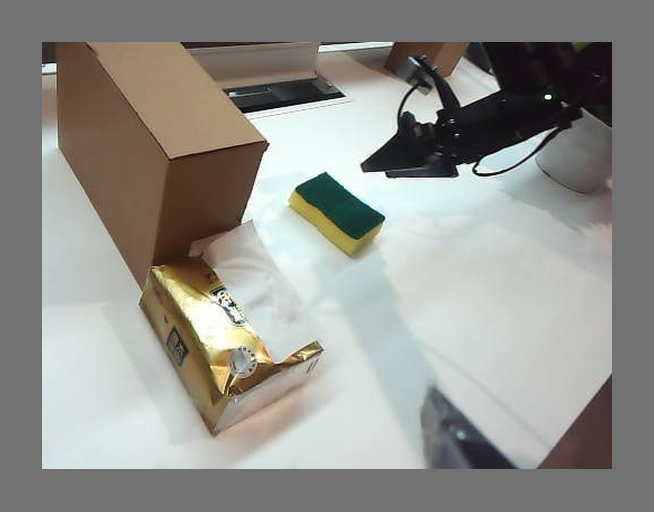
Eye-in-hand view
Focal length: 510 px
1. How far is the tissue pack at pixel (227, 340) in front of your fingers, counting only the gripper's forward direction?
23.1 cm.
